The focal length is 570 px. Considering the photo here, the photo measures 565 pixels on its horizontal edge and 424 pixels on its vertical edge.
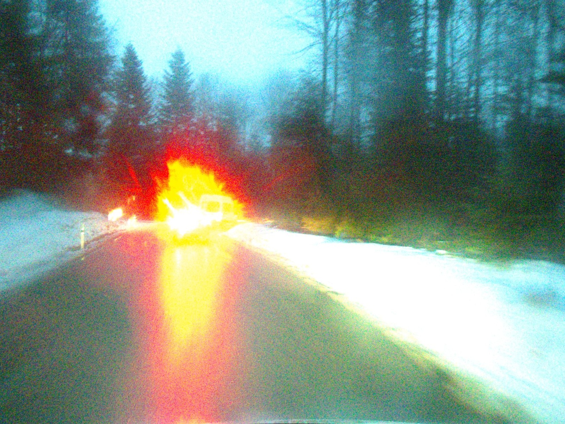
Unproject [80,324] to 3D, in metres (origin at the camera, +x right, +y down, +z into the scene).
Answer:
(-2.74, 1.45, 7.77)

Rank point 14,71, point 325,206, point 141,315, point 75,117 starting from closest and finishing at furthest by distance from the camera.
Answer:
point 141,315 → point 325,206 → point 14,71 → point 75,117

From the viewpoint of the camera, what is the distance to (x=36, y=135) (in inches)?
1243

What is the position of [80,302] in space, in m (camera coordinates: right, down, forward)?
(-3.39, 1.45, 9.61)

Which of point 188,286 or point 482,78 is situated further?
point 482,78

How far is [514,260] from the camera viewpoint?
13.2 meters

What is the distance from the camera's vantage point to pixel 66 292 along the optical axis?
10555 mm

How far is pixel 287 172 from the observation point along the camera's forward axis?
110ft

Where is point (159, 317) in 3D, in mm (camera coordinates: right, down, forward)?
(-1746, 1418, 8095)

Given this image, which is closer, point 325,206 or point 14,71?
point 325,206

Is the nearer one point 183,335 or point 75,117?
point 183,335

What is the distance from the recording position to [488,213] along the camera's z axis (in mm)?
13628

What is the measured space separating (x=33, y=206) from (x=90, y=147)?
8825 millimetres

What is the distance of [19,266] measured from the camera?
1659cm

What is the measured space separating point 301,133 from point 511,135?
11.6 metres

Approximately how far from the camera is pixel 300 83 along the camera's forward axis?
112ft

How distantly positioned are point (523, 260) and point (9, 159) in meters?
27.6

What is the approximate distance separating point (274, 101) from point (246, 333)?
3136 cm

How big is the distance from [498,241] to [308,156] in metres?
20.9

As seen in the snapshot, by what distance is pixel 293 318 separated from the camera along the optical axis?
7979mm

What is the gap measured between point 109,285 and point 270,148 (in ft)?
81.8

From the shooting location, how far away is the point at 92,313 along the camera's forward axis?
27.4 ft

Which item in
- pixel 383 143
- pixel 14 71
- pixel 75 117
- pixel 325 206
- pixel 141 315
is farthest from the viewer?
pixel 75 117
